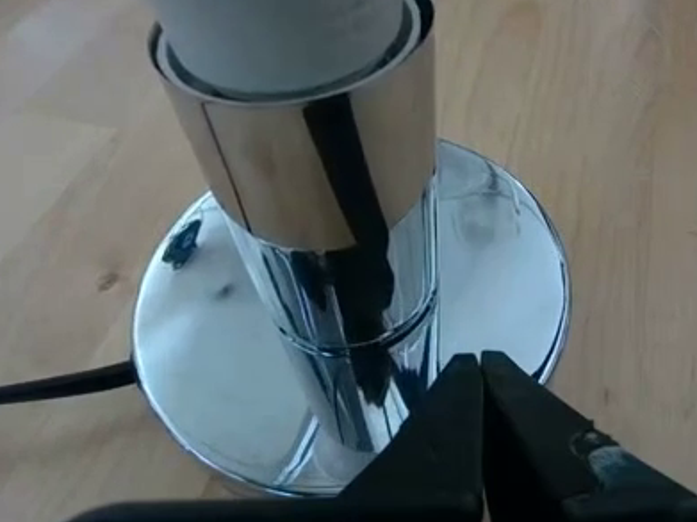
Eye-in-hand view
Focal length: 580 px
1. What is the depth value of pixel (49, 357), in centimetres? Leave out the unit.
17.8
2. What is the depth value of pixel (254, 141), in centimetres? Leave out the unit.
7.5
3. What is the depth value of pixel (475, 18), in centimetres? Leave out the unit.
24.2
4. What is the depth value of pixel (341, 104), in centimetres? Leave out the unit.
7.2
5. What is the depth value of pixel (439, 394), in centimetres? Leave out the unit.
8.4
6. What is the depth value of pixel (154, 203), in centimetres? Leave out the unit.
21.3
